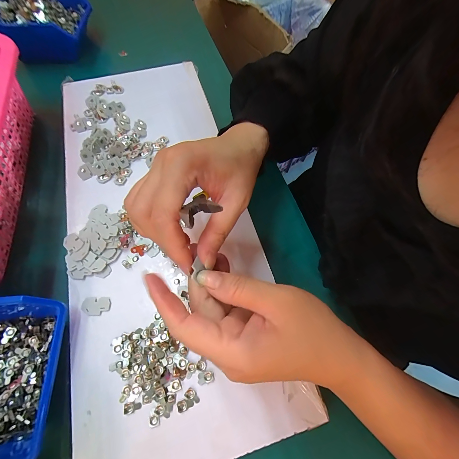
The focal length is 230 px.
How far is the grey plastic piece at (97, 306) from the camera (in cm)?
22.9
